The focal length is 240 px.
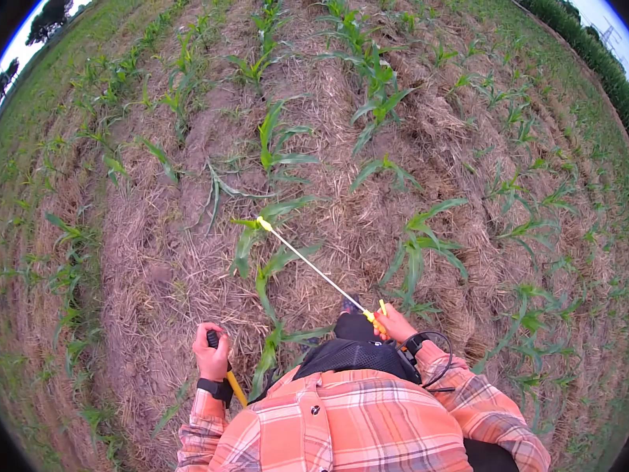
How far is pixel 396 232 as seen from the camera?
4.335 feet

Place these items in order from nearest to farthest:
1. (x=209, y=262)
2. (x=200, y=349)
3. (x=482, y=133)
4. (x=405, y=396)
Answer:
(x=405, y=396)
(x=200, y=349)
(x=209, y=262)
(x=482, y=133)

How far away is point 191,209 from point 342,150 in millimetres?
968

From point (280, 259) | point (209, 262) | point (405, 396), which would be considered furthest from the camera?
point (209, 262)

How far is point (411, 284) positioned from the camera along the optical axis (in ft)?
2.73

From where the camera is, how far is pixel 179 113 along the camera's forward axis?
1.33m

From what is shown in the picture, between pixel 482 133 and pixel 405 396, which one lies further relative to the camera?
pixel 482 133

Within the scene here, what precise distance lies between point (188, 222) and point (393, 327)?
46.84 inches

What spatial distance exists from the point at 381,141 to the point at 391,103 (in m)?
0.41

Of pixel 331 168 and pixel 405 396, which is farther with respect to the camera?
pixel 331 168

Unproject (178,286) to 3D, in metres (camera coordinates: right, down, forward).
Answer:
(-0.709, 0.259, 1.099)

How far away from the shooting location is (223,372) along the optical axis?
0.38 metres

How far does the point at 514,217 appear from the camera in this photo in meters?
1.36

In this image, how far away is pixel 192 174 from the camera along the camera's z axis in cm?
127.8

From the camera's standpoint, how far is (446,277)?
1195 mm

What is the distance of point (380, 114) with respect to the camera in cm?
112.5

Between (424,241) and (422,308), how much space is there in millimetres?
352

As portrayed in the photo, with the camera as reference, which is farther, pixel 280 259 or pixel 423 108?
pixel 423 108

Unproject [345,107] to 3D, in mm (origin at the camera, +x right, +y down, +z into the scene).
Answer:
(206, -880, 1478)

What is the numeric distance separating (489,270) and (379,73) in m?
1.37

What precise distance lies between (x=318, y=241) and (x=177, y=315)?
2.923 ft

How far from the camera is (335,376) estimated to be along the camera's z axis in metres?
0.32

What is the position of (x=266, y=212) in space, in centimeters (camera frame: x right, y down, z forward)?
(-18.6, -9.1, 93.3)
